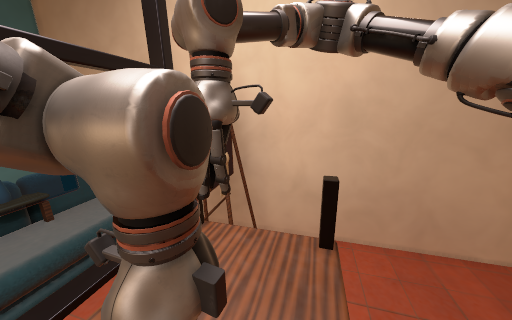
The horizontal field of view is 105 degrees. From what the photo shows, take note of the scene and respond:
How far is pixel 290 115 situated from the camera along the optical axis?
1884 millimetres

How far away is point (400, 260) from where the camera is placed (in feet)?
5.843

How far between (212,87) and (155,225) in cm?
19.5

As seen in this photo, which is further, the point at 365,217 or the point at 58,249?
the point at 365,217

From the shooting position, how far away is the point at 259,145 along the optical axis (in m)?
2.044

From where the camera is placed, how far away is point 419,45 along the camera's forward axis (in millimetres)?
314

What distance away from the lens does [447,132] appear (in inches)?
62.14

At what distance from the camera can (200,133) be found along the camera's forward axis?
129 mm

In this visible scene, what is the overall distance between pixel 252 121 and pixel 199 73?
1.760 meters

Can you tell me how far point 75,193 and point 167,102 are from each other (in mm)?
2733

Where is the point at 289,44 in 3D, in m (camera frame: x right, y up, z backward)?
(0.073, 0.250, -0.427)

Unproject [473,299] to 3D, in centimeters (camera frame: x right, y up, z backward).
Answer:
(155.6, -99.8, -141.1)

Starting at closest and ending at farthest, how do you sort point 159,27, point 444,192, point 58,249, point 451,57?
point 451,57
point 159,27
point 58,249
point 444,192

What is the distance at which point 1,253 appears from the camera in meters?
1.388

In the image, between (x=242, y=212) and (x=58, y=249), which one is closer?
(x=58, y=249)

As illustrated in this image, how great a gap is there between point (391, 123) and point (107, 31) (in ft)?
10.101

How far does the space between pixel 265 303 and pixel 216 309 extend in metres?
0.531

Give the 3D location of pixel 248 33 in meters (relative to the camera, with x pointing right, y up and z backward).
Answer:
(-0.014, 0.229, -0.357)

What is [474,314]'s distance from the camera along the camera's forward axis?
1.310 m

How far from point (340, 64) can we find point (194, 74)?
1.753 m

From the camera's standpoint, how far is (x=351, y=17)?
390 millimetres

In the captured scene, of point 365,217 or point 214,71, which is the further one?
point 365,217

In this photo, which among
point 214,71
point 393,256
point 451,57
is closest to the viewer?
point 214,71
